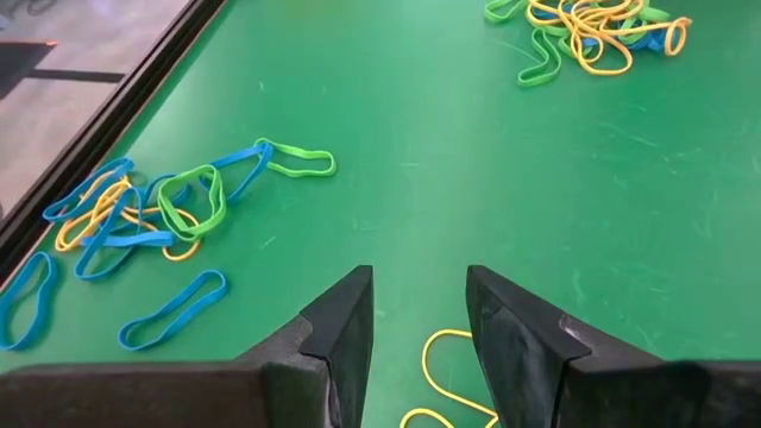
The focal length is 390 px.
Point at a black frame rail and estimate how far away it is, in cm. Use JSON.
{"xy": [21, 225], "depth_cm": 30.9}
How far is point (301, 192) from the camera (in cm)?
29.8
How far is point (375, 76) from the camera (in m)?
0.35
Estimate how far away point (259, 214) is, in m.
0.29
